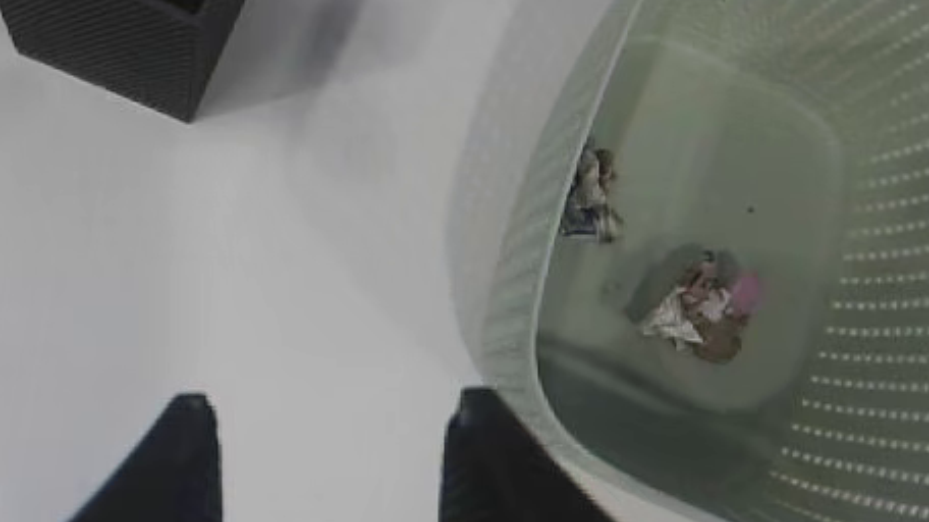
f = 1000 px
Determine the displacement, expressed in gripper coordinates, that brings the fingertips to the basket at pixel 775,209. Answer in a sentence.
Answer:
The fingertips will meet the basket at pixel 775,209 after a gripper-frame move of 18.8 centimetres to the right, 9.7 centimetres down and 27.1 centimetres forward.
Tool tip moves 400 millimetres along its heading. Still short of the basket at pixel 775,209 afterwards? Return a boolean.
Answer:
False
